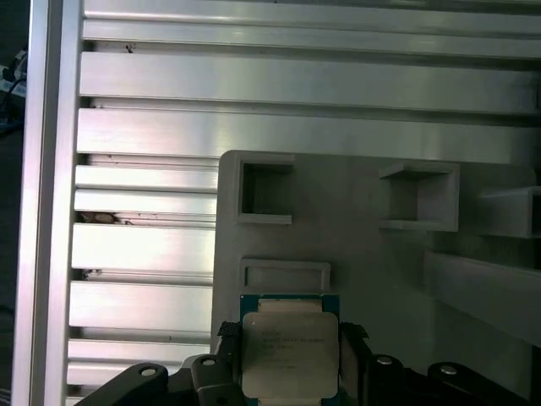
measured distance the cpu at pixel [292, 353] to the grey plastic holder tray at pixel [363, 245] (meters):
0.103
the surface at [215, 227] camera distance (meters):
0.222
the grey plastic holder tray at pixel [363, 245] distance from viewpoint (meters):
0.223
